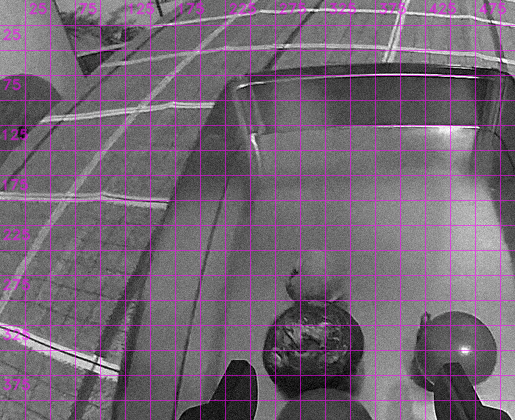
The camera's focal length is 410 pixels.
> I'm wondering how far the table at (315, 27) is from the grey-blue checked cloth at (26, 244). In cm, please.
34.6 centimetres
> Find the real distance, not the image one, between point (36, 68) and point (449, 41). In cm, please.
161.3 centimetres
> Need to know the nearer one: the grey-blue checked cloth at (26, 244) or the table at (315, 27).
the grey-blue checked cloth
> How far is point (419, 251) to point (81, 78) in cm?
181.9 centimetres
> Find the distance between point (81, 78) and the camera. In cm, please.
166.4 centimetres
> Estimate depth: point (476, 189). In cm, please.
21.1 centimetres
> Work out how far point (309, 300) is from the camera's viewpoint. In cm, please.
16.5 centimetres
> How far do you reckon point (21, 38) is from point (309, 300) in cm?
170.2 centimetres
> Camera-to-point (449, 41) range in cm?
35.1 centimetres
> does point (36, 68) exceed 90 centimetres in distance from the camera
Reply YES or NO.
YES
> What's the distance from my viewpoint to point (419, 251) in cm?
19.2 centimetres
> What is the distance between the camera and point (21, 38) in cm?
134.9 centimetres
